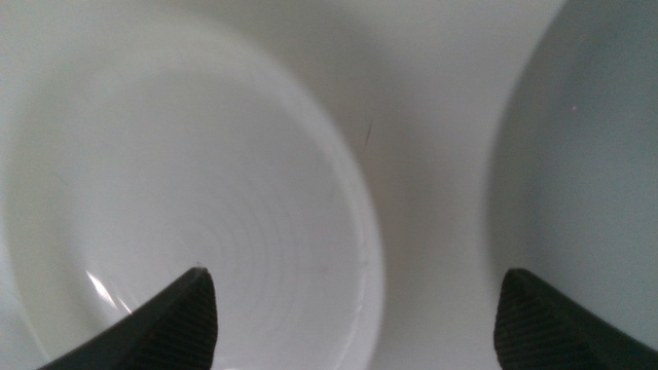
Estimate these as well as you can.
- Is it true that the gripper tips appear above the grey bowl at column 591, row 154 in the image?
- no
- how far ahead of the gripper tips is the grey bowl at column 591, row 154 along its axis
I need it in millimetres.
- approx. 49 millimeters
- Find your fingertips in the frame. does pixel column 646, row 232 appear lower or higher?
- higher
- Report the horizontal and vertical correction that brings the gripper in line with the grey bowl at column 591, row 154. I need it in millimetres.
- 81 millimeters right / 28 millimeters up
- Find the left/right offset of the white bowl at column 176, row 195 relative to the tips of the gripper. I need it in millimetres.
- 71 millimeters left
